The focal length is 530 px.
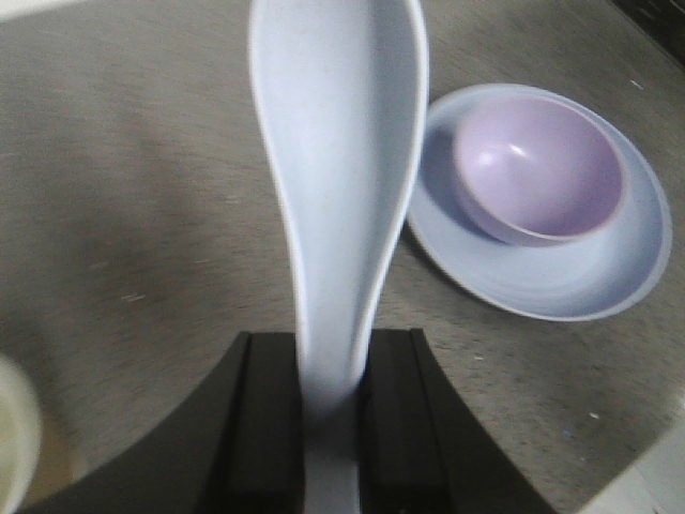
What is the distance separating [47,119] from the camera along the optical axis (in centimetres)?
44.3

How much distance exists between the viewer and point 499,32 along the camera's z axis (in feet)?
1.835

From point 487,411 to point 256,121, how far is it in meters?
0.299

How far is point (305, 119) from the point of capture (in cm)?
11.2

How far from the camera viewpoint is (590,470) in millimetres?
359

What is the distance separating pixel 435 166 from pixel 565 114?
0.112 meters

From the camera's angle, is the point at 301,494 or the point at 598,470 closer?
the point at 301,494

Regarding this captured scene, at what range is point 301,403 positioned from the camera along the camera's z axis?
98mm

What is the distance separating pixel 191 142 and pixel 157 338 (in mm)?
170

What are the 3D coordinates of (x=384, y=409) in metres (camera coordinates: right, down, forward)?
(0.009, 0.029, 0.090)

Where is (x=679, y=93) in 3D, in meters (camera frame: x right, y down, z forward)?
(0.359, -0.148, 0.548)

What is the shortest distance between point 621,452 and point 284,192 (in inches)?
14.38

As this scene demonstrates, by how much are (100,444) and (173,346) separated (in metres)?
0.073

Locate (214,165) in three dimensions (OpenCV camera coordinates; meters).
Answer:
(-0.097, -0.059, 0.440)

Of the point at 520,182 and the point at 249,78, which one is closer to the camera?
the point at 520,182

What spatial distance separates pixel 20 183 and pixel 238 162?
166 mm

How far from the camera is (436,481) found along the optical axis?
72mm

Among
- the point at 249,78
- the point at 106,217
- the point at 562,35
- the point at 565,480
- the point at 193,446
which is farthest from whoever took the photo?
the point at 562,35

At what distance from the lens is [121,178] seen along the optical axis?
425 mm

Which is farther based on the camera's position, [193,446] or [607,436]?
[607,436]

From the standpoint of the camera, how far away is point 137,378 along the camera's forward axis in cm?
35.4

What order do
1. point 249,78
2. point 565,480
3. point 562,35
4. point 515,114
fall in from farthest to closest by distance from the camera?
point 562,35, point 249,78, point 515,114, point 565,480

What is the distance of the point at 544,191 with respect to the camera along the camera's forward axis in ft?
1.482
